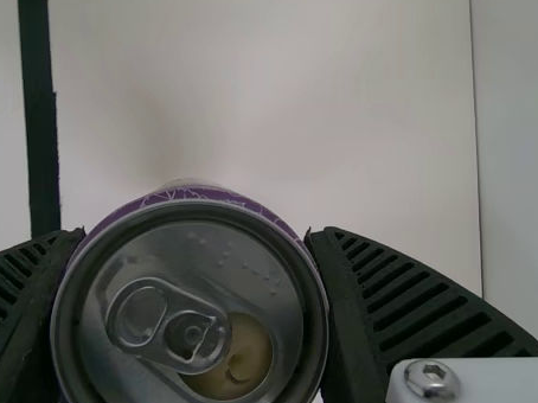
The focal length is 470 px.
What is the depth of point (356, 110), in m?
0.33
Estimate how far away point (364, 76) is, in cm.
33.3
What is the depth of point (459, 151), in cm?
34.6
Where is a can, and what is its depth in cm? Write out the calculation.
Pixel: (190, 327)
Edges: (62, 389), (316, 270)
Span in pixels = √((316 - 62)² + (389 - 270)²) = 280 px
Real span ≈ 5.6 cm
Distance from the camera = focal length · real span / span in pixels = 470 · 5.6 / 280 = 9.4 cm
